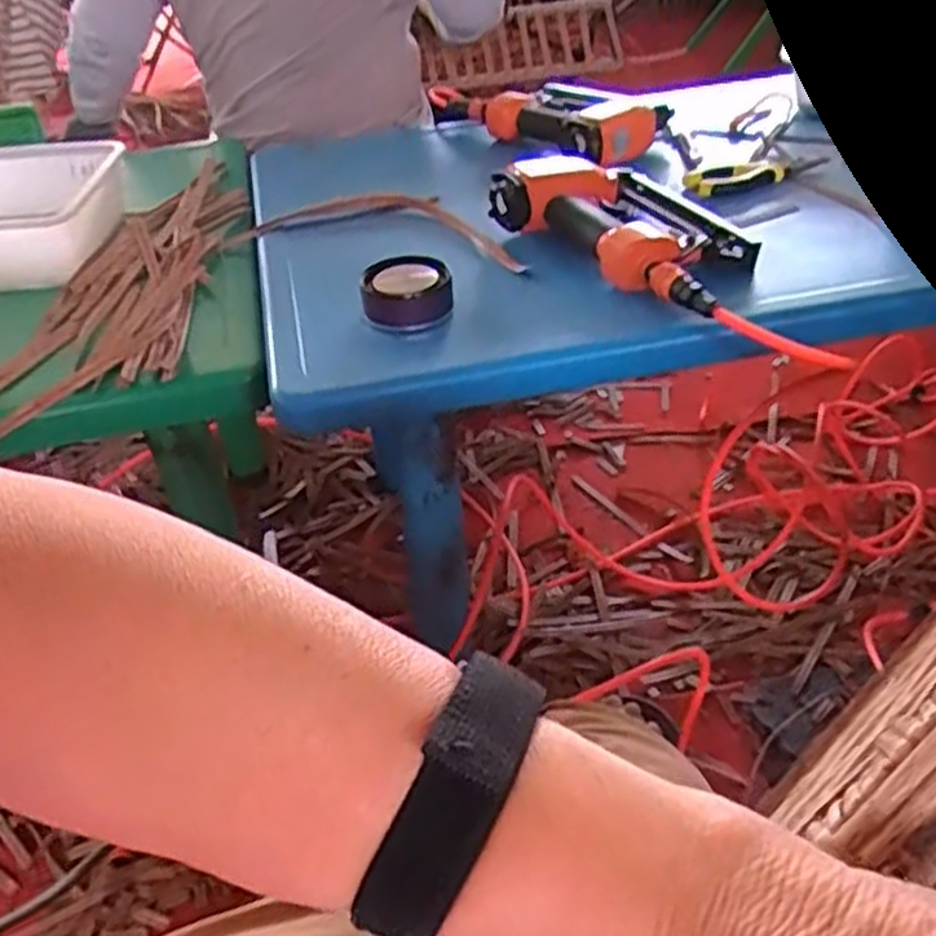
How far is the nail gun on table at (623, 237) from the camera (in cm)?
79.3
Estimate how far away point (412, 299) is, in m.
0.720
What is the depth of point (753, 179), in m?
0.919
